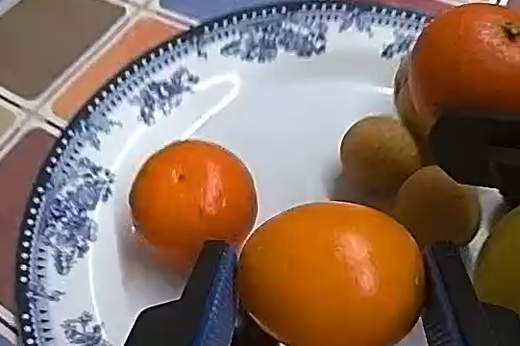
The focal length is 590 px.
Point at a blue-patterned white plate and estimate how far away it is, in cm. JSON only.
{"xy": [273, 81], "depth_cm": 23.7}
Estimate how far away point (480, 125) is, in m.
0.129
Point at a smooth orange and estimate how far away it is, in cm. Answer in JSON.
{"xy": [332, 276], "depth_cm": 9.7}
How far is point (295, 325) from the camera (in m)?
0.097
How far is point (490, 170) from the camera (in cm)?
12.8
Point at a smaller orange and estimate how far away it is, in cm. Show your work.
Position in the image: (192, 193)
Opposite edges: (134, 222), (251, 176)
Apparent size = sqrt((251 - 134)^2 + (222 - 176)^2) = 126 px
Actual size: about 3.8 cm
Distance = focal length * actual size / apparent size = 590 * 3.8 / 126 = 17.8 cm
